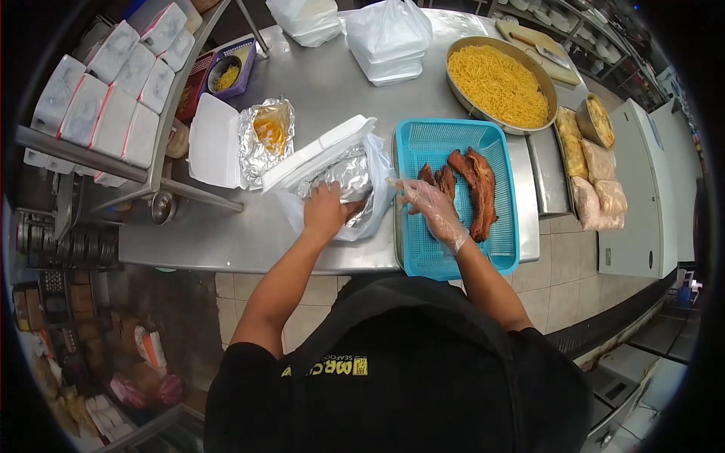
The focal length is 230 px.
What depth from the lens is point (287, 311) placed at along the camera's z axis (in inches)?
15.09

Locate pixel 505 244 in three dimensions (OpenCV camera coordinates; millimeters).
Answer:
(392, 31, 525)

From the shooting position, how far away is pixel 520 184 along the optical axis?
0.61m

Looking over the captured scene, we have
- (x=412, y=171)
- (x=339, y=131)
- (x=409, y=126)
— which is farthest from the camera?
(x=412, y=171)

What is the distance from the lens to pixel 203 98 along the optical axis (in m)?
0.48

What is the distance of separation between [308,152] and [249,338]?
0.35m

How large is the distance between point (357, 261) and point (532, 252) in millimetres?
547

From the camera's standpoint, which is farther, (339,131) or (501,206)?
(501,206)

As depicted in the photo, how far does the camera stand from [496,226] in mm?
568

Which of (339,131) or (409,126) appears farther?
(409,126)

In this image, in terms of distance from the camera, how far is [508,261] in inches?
19.75

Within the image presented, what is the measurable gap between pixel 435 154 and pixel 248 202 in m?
0.57

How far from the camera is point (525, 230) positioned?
1.914 ft

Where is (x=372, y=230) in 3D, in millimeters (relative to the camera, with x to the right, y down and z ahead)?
(36, -4, 563)

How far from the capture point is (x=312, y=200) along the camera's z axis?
531 mm

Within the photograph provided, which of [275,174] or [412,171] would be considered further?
[412,171]

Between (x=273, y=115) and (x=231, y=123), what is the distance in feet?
0.47

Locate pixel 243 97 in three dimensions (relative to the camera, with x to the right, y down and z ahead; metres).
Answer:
(-0.449, -0.530, 0.717)

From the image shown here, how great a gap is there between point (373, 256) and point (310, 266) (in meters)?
0.23

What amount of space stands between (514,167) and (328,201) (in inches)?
23.68

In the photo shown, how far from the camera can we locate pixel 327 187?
54.6 cm

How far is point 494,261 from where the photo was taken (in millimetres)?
546

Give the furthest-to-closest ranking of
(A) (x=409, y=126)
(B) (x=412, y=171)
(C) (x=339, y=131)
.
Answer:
(B) (x=412, y=171), (A) (x=409, y=126), (C) (x=339, y=131)
